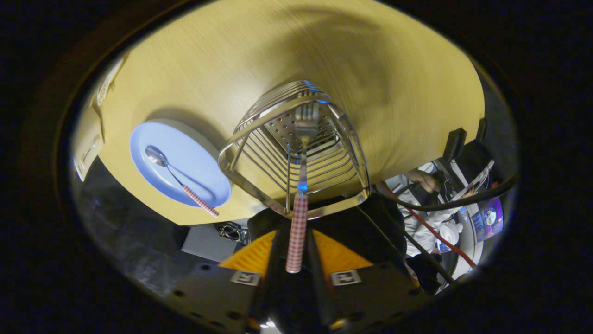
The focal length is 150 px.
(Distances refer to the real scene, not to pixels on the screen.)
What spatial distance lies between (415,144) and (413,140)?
0.53 inches

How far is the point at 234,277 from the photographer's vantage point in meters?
0.056

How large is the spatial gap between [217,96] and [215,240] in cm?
97.7

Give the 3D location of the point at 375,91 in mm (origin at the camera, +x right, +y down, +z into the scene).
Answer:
(89, -111, 139)

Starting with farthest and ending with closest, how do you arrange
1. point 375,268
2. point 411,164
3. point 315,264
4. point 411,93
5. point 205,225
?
point 205,225 → point 411,164 → point 411,93 → point 315,264 → point 375,268

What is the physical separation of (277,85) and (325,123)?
7.3 cm

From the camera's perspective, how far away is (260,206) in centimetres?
30.6

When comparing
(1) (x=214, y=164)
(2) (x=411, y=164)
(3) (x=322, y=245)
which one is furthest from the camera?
(2) (x=411, y=164)

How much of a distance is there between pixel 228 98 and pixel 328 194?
24.4 cm

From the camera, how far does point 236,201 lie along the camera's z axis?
29.2 centimetres

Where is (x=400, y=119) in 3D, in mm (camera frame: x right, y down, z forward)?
(142, -86, 168)

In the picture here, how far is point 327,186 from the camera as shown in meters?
0.264

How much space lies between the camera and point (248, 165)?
22.0 centimetres

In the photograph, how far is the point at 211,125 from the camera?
0.164 meters

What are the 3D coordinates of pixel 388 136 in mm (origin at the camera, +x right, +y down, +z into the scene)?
(130, -61, 189)

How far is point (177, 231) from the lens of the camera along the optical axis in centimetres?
62.2

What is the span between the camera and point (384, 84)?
13.0cm

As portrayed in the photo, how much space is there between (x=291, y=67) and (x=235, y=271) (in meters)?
0.198

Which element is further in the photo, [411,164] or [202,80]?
[411,164]

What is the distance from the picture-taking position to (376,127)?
0.585 feet

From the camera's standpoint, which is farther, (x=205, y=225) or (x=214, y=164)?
(x=205, y=225)

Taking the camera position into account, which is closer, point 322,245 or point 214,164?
point 322,245

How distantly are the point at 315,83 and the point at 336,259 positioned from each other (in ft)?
0.604
